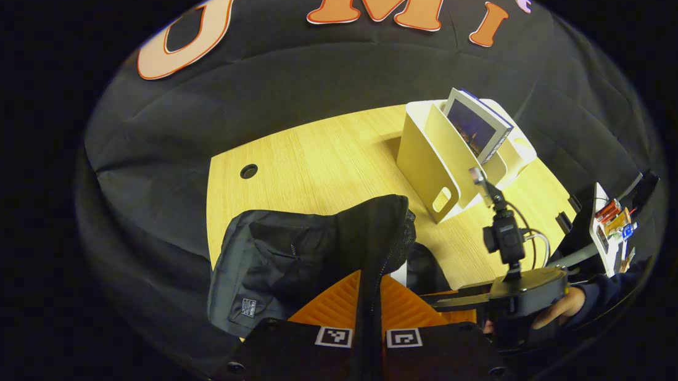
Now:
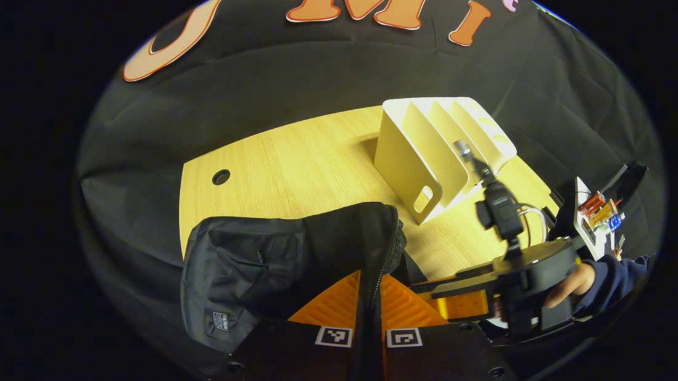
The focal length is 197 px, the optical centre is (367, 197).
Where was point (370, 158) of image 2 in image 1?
[393, 157]
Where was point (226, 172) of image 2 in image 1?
[254, 167]
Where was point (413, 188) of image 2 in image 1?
[433, 189]
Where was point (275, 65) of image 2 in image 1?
[300, 65]
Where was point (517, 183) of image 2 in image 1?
[536, 188]
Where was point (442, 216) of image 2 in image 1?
[460, 216]
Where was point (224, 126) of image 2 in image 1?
[251, 123]
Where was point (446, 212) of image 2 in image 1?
[464, 212]
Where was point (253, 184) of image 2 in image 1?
[280, 178]
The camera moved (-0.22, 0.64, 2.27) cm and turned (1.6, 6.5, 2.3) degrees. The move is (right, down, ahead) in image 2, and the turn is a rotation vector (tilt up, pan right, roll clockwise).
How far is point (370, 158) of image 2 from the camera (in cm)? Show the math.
In image 1: (393, 157)
Lens distortion: small
Without the rotation = (393, 157) rotated by (-1.6, -6.5, -2.3) degrees = (369, 162)
Parallax in y = 162 - 158 = 4 px, too small to triangulate
Estimated depth ≈ 52.0 cm
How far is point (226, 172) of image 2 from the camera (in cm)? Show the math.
In image 1: (254, 167)
Lens distortion: too large to triangulate
Estimated depth ≈ 42.7 cm
